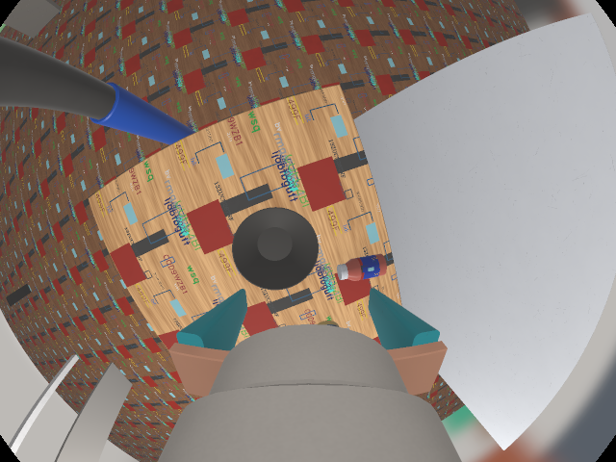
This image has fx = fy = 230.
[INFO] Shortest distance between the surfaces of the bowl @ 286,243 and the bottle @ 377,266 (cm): 5.4 centimeters
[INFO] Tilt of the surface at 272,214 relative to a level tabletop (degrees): 46°
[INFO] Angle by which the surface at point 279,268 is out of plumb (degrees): 46°
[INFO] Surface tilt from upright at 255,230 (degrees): 46°
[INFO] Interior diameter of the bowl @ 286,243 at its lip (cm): 14.3 centimeters
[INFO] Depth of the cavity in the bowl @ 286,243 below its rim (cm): 4.0 centimeters
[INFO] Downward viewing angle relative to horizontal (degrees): 74°
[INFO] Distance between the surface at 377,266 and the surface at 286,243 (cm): 17.8 centimeters
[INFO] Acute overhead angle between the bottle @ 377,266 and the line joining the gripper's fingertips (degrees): 5°
